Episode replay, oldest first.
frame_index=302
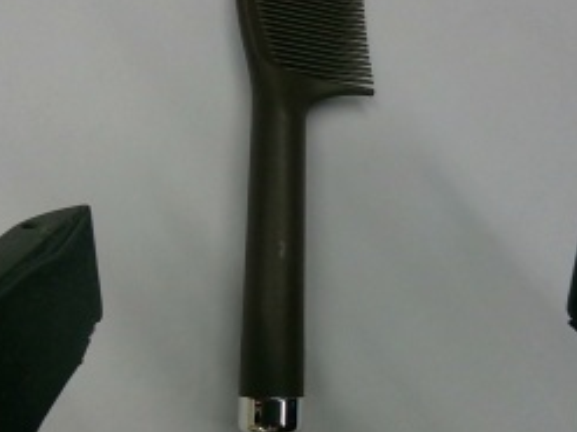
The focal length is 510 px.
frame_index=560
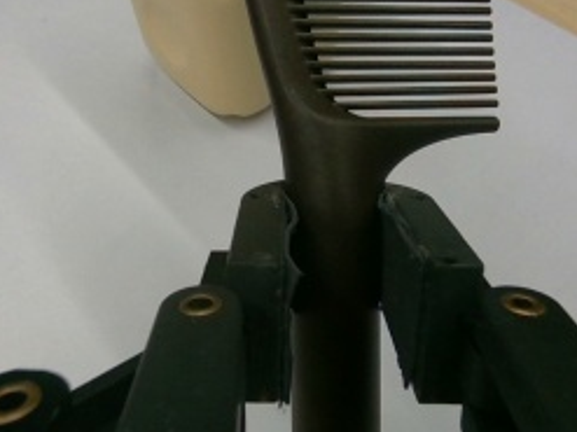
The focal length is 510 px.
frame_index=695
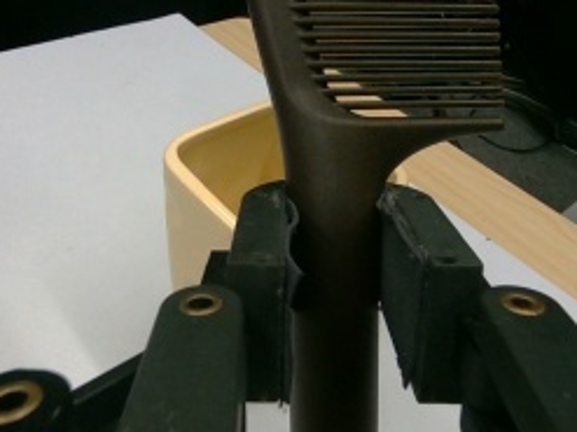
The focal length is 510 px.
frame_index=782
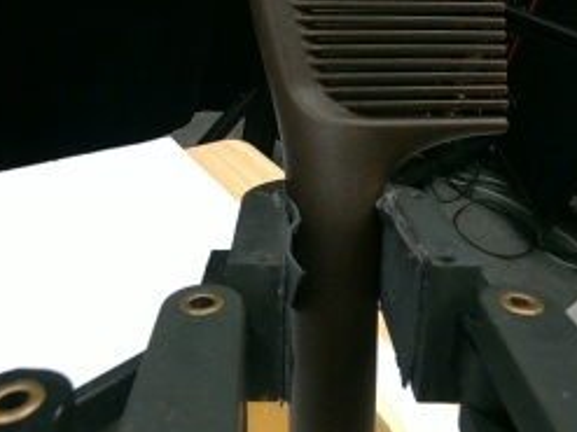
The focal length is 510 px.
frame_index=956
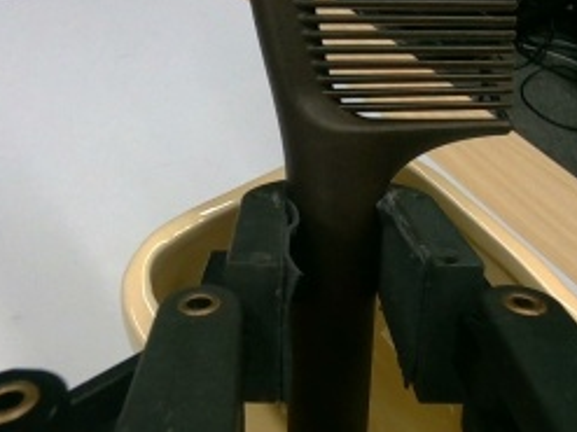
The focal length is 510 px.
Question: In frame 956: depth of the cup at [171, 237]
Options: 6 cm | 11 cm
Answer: 11 cm

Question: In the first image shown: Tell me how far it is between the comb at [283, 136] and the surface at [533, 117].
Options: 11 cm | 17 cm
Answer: 11 cm

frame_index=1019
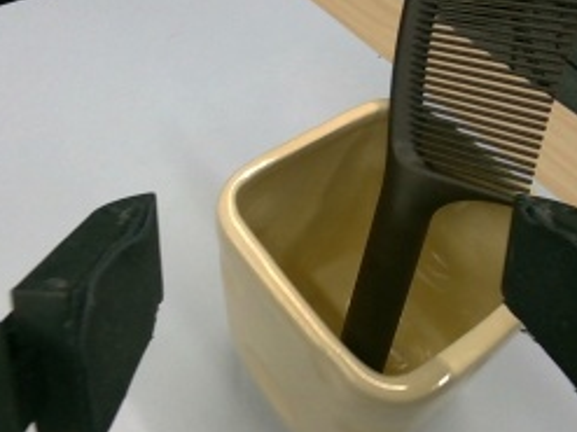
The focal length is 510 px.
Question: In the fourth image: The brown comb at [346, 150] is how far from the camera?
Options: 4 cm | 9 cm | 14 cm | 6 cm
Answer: 9 cm

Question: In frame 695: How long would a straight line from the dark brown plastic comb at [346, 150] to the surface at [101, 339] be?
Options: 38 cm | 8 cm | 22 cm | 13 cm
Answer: 22 cm

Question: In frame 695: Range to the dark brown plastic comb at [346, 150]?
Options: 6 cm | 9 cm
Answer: 9 cm

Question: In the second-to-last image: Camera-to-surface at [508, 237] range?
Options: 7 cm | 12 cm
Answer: 12 cm

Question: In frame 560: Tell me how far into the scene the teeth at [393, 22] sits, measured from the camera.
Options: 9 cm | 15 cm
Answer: 9 cm

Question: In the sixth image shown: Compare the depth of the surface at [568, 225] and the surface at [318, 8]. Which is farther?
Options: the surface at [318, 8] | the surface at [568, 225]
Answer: the surface at [318, 8]

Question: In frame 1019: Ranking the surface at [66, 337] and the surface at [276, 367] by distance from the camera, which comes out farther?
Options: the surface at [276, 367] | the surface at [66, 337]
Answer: the surface at [276, 367]

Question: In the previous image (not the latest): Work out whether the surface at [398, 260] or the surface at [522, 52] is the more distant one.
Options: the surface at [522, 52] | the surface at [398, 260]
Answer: the surface at [522, 52]

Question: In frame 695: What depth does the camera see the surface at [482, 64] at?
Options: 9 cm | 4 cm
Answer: 9 cm

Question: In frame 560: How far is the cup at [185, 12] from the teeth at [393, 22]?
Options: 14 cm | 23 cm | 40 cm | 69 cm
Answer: 14 cm

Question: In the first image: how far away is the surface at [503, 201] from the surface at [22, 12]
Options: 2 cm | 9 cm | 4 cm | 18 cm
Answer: 18 cm

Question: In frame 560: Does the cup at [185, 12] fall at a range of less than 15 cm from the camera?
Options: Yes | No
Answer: No

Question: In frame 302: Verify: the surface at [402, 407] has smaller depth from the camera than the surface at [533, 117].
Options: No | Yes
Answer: Yes

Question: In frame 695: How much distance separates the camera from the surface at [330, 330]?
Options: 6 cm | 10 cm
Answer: 10 cm

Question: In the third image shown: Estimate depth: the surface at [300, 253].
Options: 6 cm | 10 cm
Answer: 10 cm

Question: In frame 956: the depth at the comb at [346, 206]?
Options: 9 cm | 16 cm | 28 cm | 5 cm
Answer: 9 cm

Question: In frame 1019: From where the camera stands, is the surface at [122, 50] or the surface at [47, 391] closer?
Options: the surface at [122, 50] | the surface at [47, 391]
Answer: the surface at [47, 391]

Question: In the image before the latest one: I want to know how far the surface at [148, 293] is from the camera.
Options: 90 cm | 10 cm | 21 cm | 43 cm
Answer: 10 cm

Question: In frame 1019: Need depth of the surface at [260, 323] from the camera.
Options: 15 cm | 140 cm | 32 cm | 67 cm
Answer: 15 cm

